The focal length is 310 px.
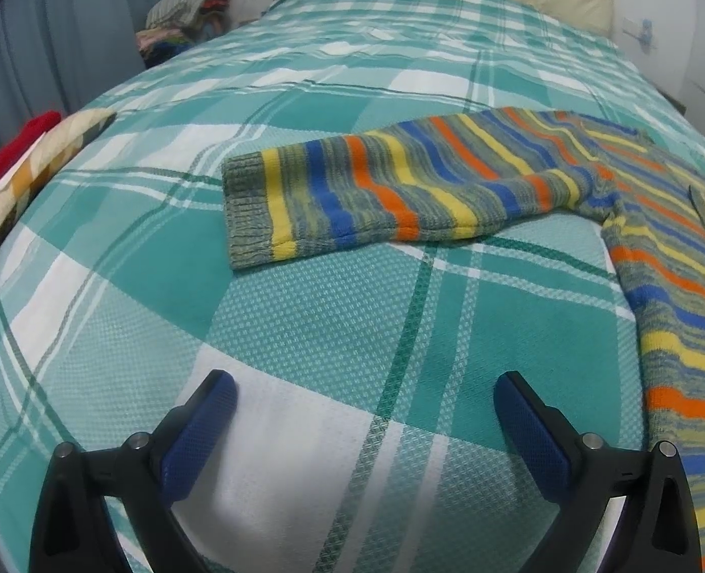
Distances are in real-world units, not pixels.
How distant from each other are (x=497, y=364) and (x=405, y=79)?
0.967 feet

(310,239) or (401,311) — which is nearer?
(401,311)

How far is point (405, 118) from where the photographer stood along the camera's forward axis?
206mm

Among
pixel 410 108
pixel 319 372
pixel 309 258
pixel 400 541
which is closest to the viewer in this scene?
pixel 400 541

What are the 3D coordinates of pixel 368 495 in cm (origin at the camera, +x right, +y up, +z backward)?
(0.4, -6.3, -7.8)

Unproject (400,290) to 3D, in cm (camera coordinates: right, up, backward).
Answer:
(1.9, -0.1, -12.1)

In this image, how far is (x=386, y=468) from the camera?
0.271ft

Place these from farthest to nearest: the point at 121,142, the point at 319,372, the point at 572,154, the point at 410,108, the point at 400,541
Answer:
the point at 121,142 → the point at 410,108 → the point at 572,154 → the point at 319,372 → the point at 400,541

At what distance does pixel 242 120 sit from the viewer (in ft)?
0.76

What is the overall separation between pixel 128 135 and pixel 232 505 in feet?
1.32

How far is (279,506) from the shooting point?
7.6 cm

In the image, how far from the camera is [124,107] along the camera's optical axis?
0.40 meters

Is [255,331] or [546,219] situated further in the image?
[546,219]

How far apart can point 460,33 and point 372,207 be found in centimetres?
85.0

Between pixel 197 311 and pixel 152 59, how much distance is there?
191.4 centimetres

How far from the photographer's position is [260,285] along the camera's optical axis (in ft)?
0.41

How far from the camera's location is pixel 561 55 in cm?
53.3

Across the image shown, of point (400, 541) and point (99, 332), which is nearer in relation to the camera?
point (400, 541)

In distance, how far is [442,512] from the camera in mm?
72

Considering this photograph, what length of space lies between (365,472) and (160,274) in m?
0.13

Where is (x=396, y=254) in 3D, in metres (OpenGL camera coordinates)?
(0.019, 0.014, -0.131)

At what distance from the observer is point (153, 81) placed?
1.663 ft

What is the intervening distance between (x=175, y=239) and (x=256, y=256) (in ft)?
0.18
